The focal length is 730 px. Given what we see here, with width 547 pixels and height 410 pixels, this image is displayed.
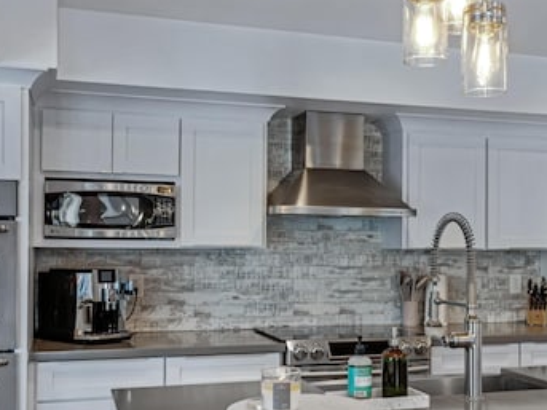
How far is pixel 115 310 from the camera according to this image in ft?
11.6

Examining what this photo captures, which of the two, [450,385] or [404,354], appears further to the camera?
[450,385]

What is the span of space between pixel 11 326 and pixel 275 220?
5.27 ft

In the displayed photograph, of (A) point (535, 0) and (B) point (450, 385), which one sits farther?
(A) point (535, 0)

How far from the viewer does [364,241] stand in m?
4.33

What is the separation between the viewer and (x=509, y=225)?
13.9 ft

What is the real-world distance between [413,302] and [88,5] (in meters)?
2.33

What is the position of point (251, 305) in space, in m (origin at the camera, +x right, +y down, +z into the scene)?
(-0.13, 0.57, 4.13)

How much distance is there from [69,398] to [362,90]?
6.69ft

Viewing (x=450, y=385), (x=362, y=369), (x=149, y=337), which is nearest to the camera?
(x=362, y=369)

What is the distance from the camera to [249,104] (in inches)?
150

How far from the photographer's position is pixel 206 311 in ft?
13.3

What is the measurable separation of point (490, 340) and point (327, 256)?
1054 millimetres

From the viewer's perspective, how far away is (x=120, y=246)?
3661 millimetres

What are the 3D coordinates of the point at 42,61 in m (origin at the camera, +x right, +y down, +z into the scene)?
(-0.94, -0.58, 3.11)

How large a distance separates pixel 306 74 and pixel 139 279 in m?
1.41

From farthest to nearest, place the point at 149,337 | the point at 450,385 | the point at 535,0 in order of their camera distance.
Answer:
the point at 149,337, the point at 535,0, the point at 450,385

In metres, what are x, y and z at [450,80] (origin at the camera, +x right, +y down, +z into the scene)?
(0.94, -0.66, 3.88)

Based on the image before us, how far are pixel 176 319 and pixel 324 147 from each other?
4.07 ft

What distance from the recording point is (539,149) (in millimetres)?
4328

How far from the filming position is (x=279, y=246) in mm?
4196

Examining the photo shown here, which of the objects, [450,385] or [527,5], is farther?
[527,5]

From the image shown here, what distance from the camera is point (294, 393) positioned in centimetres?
172
